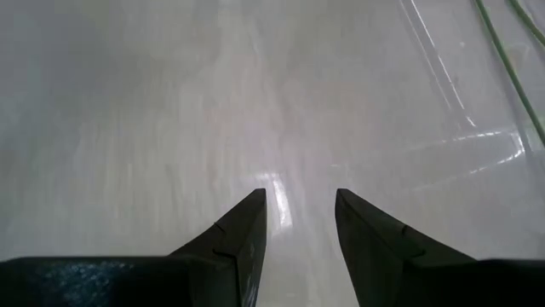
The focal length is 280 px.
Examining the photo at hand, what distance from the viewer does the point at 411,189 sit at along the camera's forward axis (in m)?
0.21

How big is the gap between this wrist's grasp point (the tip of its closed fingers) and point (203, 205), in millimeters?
81

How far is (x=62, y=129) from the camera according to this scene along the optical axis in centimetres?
16.4

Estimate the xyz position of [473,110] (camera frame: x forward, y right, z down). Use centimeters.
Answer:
(25.8, 18.6, -4.2)

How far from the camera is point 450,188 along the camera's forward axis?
21.8 centimetres

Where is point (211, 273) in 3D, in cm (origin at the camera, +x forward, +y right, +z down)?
(4.2, -1.0, 1.8)

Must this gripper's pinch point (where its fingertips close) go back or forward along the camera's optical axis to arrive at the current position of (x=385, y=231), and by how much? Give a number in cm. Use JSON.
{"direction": "back", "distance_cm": 3.9}

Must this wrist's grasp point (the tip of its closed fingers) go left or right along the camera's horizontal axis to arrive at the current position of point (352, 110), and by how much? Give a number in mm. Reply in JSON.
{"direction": "right", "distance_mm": 52}

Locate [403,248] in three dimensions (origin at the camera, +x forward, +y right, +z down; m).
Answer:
(0.062, 0.029, 0.021)

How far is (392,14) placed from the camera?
27.7cm

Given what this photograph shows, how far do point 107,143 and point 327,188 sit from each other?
0.14 m

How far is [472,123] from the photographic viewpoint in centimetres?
25.1

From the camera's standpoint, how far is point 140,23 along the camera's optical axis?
0.20m

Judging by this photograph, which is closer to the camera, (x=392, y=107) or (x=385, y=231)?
(x=385, y=231)

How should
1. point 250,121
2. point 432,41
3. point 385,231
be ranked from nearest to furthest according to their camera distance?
1. point 385,231
2. point 250,121
3. point 432,41

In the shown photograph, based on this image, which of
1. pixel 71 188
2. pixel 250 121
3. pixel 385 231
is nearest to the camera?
pixel 385 231

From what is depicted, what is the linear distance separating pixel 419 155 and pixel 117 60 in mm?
239

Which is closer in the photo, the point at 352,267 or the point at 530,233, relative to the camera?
the point at 352,267

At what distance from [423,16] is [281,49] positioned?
174mm

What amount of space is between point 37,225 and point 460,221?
27.4cm

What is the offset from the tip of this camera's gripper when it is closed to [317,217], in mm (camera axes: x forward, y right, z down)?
(72, 16, 23)

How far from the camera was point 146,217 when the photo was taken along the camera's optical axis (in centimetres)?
15.7

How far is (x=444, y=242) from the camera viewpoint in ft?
0.66

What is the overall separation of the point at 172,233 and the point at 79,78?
12.0cm

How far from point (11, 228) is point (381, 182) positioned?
0.734ft

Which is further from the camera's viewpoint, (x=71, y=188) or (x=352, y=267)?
(x=71, y=188)

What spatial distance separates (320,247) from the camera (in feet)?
0.57
